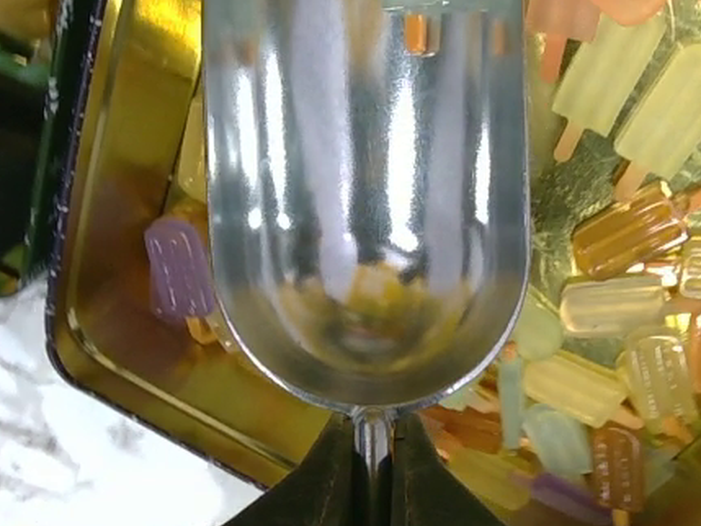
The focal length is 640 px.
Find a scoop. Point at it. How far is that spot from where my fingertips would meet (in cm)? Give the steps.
Where the fingertips would meet: pixel (381, 426), depth: about 14.9 cm
Scoop: pixel (368, 159), depth: about 12.0 cm
Forward = object depth - fingertip depth = 12.0 - 14.9 = -2.9 cm
Right of the fingertips: about -0.1 cm
Down from the fingertips: about -5.4 cm
Total distance = sqrt(forward^2 + right^2 + down^2) = sqrt((-2.9)^2 + (-0.1)^2 + (-5.4)^2) = 6.1 cm
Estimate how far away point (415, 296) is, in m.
0.121
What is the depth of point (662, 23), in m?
0.129
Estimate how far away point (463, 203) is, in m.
0.118
